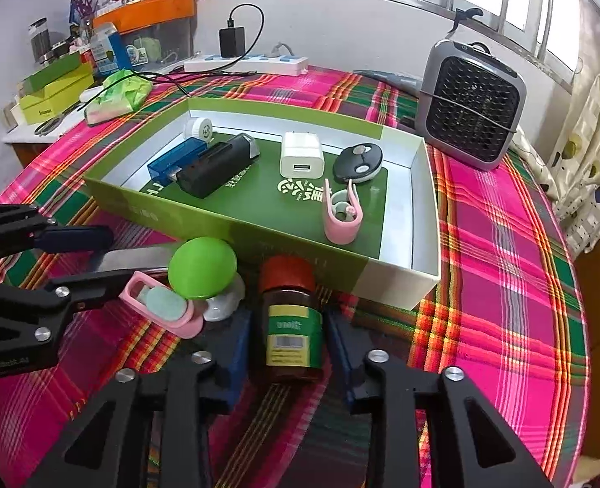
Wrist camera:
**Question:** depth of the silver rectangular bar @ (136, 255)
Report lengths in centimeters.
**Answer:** 13.2cm

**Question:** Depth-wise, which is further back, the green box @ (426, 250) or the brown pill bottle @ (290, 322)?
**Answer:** the green box

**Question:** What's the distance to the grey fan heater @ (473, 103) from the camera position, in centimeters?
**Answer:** 19.0cm

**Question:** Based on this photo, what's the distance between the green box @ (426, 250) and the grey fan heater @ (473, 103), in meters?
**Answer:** 0.189m

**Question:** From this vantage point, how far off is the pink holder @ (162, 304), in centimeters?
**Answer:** 10.4cm

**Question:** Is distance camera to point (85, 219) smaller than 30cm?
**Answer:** yes

